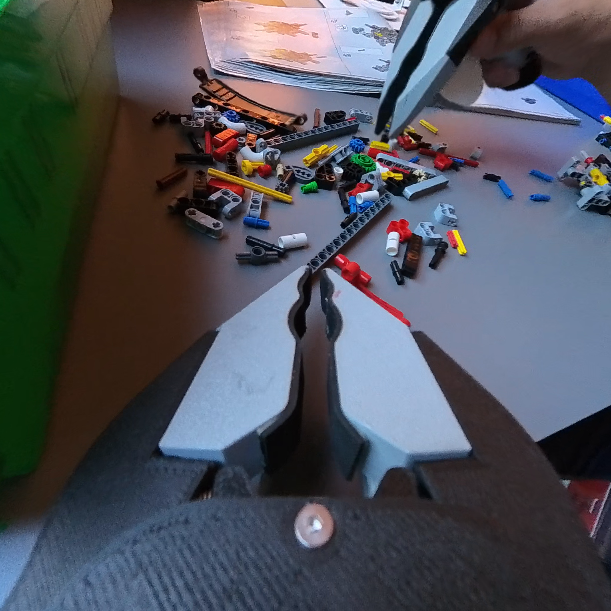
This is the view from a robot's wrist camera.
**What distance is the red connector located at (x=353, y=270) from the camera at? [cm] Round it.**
about 17 centimeters

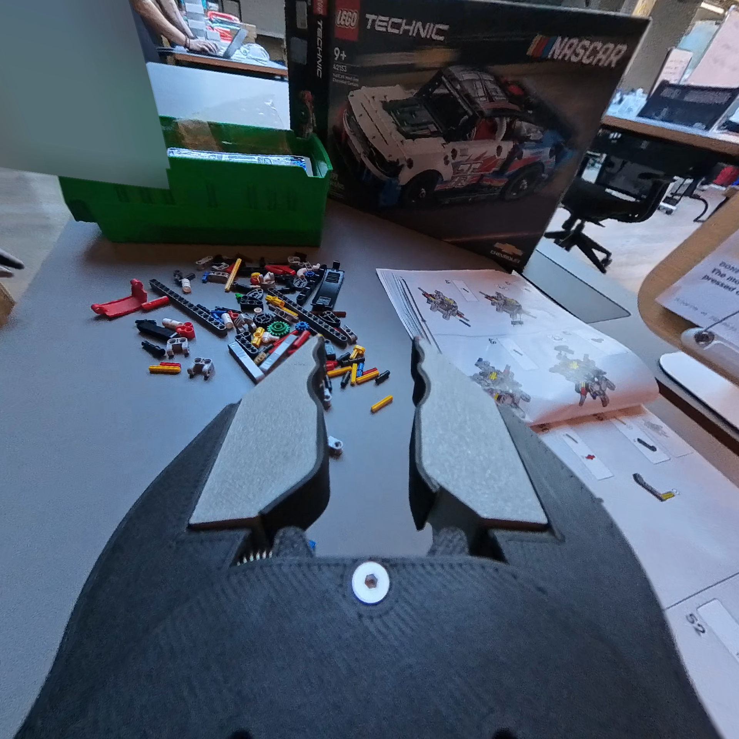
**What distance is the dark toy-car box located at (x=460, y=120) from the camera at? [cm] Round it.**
about 42 centimeters

